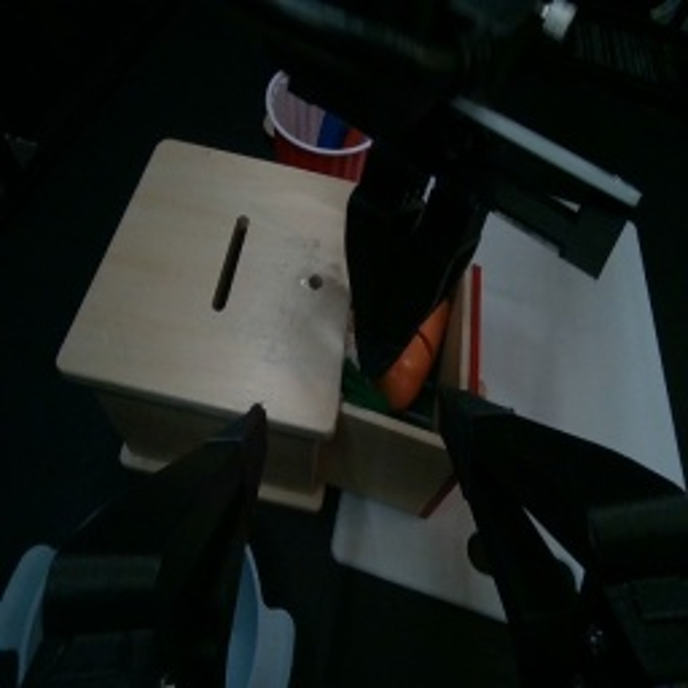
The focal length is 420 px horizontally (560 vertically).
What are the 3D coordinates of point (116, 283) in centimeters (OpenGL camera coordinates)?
(-12.6, 2.6, -23.0)

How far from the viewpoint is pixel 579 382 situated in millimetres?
357

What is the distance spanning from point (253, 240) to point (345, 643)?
0.196m

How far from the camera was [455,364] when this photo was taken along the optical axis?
25.1 cm

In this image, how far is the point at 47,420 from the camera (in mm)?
300

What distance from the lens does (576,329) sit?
379 mm

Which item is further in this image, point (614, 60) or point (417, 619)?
point (614, 60)

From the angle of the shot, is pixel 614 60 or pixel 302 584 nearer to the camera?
pixel 302 584

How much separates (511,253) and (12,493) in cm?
42.9

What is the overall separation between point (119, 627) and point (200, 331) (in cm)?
16.6

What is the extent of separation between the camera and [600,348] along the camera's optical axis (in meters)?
0.374

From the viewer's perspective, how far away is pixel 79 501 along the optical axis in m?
0.280

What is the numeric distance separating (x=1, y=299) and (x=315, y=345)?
282 millimetres

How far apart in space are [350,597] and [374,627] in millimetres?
20

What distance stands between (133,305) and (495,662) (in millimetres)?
273

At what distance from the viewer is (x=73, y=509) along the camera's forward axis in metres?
0.278

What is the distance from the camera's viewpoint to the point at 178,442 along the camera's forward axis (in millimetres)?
256

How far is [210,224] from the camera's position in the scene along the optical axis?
254 mm

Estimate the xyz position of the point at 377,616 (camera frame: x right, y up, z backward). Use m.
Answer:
(0.021, -0.131, -0.271)

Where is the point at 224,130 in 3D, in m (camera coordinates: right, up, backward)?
(-0.126, 0.170, -0.439)

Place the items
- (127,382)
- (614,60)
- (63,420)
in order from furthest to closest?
(614,60) > (63,420) > (127,382)

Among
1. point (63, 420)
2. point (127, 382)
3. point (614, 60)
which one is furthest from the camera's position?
point (614, 60)
